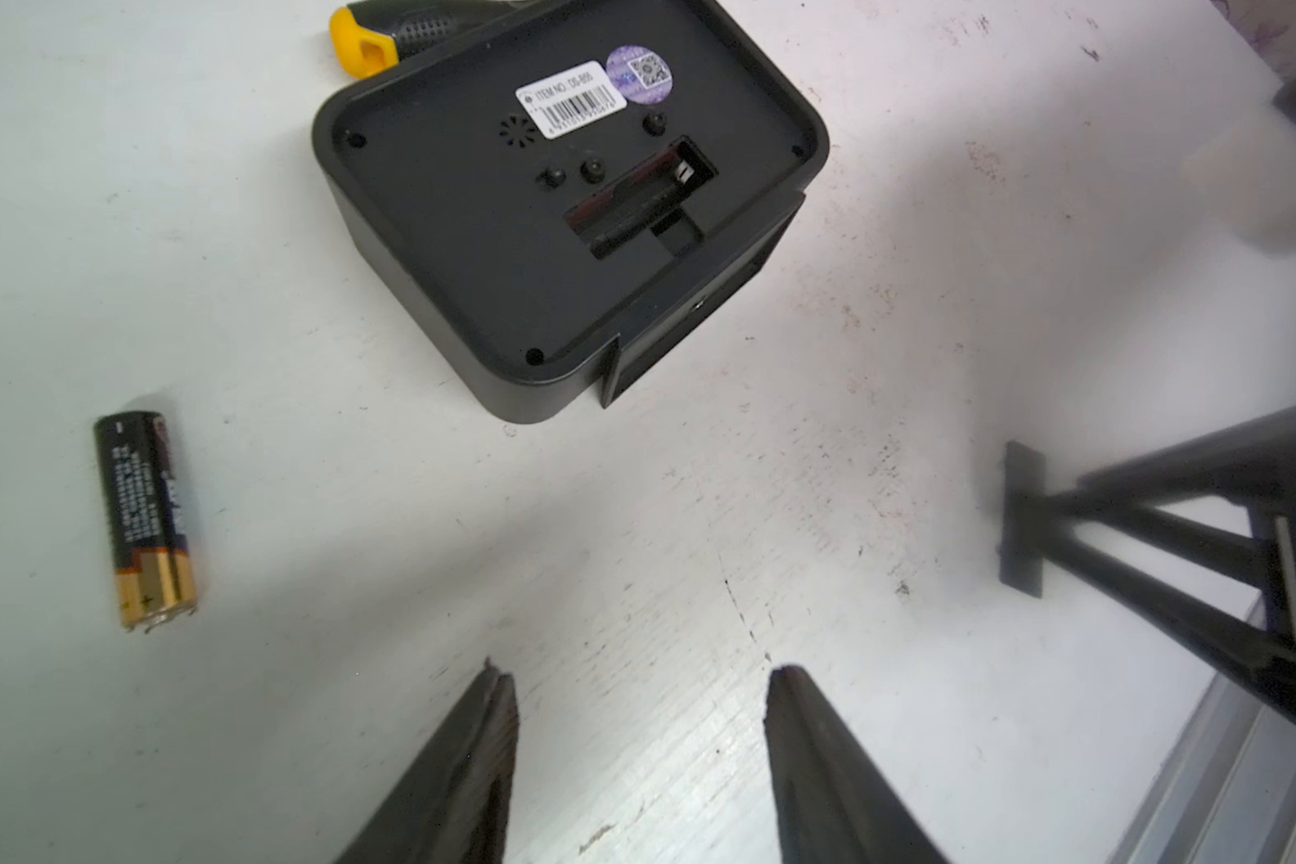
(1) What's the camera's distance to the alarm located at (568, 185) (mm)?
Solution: 166 mm
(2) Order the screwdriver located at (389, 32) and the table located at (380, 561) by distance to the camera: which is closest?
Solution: The table
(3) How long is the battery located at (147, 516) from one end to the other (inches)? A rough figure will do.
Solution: 2 in
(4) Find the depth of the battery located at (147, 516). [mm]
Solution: 134 mm
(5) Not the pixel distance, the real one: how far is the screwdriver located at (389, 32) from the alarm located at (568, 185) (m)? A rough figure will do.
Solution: 0.08 m
